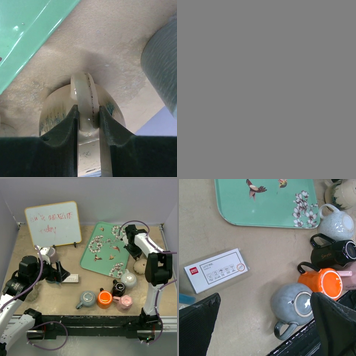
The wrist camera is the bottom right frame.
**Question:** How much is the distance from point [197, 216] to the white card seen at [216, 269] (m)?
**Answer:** 0.134 m

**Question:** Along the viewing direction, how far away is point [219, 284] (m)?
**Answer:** 0.354 m

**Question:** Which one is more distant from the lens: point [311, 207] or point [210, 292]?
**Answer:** point [311, 207]

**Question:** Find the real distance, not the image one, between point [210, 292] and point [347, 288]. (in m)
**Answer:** 0.368 m

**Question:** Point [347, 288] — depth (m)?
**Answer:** 0.446 m

